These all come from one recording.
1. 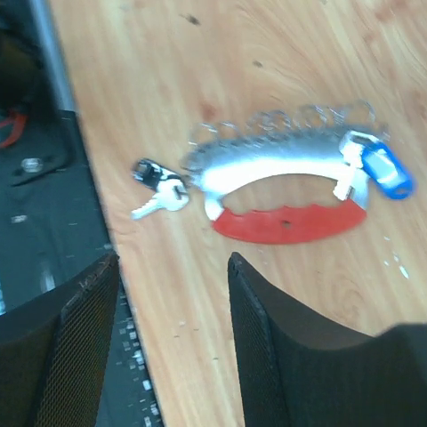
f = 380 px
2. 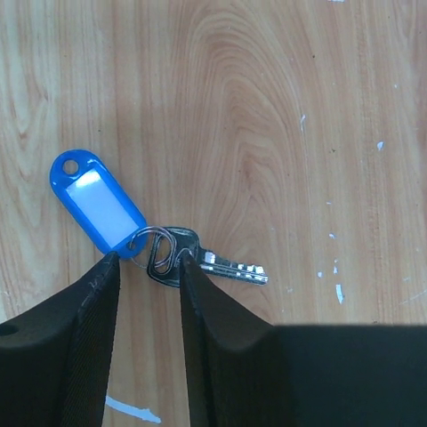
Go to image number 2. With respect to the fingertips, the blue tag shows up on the left side of the frame.
